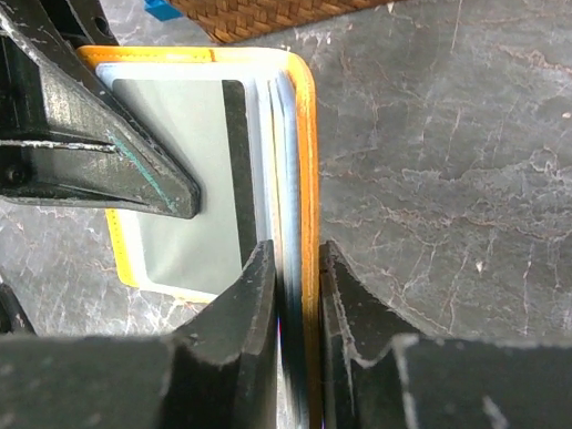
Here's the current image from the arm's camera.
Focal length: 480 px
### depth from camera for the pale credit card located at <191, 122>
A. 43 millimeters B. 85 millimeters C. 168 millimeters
C.

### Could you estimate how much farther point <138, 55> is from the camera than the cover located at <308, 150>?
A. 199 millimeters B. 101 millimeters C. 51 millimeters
C.

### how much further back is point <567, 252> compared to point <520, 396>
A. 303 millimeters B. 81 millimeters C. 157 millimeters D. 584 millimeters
C.

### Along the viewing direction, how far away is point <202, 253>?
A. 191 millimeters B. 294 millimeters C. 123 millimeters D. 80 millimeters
A.

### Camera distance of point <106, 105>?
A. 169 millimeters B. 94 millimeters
A.

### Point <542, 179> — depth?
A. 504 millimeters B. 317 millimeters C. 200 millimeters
C.

